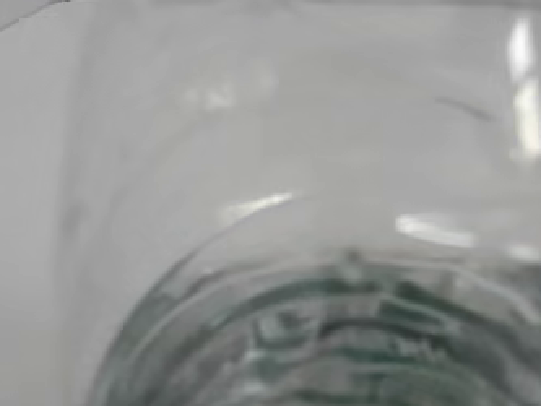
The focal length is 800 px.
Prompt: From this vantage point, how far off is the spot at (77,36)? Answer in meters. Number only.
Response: 0.592

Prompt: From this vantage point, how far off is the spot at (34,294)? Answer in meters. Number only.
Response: 0.281

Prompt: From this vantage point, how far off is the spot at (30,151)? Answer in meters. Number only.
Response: 0.398

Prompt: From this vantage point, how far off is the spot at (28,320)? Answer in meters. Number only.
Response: 0.266

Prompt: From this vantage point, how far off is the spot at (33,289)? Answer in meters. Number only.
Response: 0.284

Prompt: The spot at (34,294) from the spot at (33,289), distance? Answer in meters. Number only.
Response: 0.003

